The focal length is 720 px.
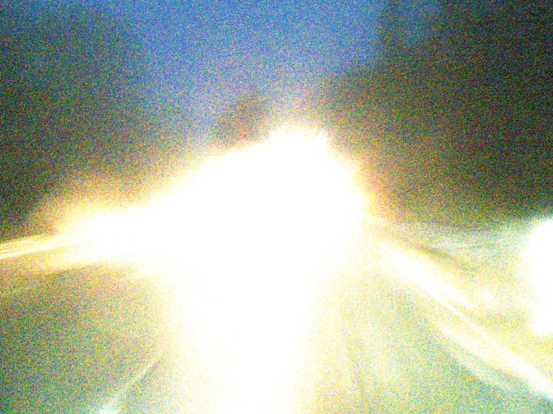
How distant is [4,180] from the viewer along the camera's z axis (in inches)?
809

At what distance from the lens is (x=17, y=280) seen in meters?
13.2

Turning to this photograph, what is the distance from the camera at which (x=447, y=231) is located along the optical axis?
22.7 meters

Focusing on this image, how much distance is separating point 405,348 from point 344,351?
637 millimetres

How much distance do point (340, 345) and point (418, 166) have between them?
3714 cm

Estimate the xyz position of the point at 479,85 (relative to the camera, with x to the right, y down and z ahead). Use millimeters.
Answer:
(9989, -5707, 34945)

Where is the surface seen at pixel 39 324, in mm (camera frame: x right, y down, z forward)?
(-2622, 1244, 8234)

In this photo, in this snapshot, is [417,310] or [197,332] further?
[417,310]

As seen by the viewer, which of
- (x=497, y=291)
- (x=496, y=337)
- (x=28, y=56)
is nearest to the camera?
(x=496, y=337)

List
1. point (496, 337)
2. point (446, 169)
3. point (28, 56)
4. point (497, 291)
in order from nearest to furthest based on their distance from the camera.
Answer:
point (496, 337) < point (497, 291) < point (28, 56) < point (446, 169)

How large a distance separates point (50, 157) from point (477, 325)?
15997mm

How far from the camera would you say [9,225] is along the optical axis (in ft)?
67.8

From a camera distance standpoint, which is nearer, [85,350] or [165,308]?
[85,350]

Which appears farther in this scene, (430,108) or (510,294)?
(430,108)

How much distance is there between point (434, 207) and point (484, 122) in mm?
8019

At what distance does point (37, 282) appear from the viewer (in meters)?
13.8

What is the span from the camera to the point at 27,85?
19593 millimetres

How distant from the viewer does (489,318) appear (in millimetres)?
8559

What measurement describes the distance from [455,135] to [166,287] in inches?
1051

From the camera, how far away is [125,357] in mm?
6464

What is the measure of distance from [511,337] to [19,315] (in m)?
5.81

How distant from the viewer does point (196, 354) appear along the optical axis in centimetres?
659

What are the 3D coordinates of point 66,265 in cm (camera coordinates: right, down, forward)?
(-455, 122, 1606)
